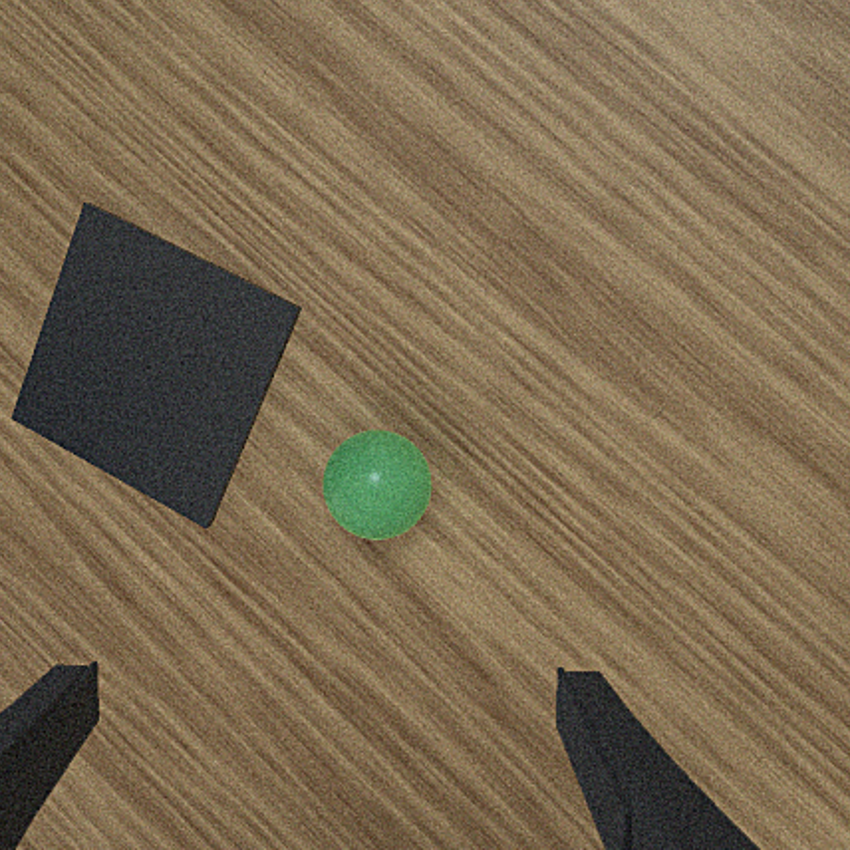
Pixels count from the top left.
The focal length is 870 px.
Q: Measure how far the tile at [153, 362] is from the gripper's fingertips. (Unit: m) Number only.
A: 0.244
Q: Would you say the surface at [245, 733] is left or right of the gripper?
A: left
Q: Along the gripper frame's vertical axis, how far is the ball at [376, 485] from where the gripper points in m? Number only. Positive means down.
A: -0.002
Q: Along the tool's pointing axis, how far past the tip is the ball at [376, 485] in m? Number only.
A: 0.163
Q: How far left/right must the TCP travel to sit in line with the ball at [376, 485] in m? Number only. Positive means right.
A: +0.008
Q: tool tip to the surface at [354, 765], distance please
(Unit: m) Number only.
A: 0.255
